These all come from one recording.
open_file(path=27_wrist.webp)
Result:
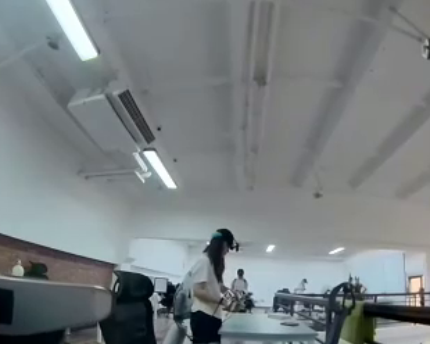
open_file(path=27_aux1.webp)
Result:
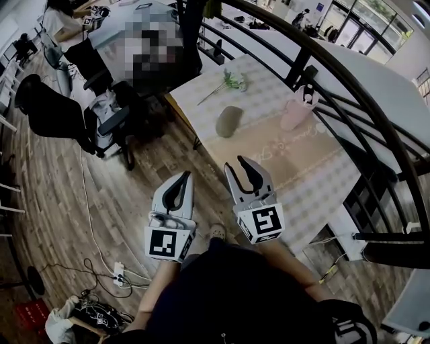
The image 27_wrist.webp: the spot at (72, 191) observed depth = 347 centimeters
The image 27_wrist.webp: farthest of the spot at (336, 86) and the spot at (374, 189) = the spot at (374, 189)
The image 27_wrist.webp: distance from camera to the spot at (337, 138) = 336 centimeters
